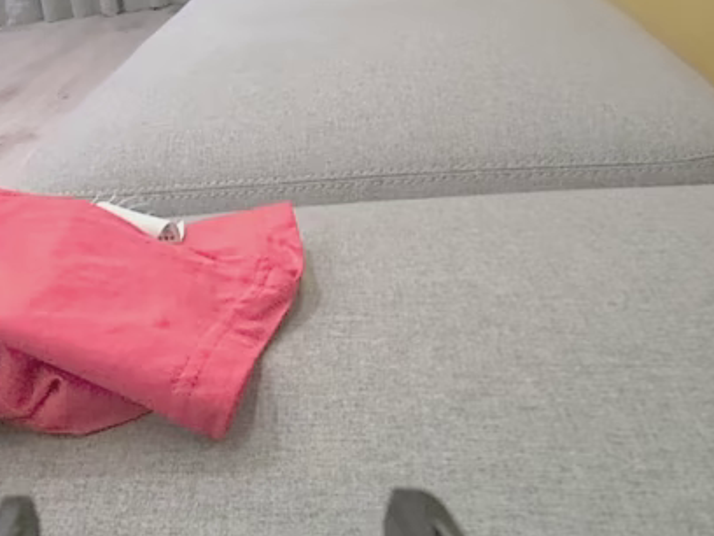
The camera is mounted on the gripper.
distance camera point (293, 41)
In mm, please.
About 838 millimetres from the camera.
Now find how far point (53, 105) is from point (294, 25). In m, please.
Approximately 1.615 metres.
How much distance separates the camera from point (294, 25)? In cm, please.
It's 89.7 centimetres away.
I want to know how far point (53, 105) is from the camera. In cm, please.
Roughly 231.7 centimetres.
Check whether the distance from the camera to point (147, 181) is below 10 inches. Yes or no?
No
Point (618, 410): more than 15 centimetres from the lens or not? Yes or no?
Yes
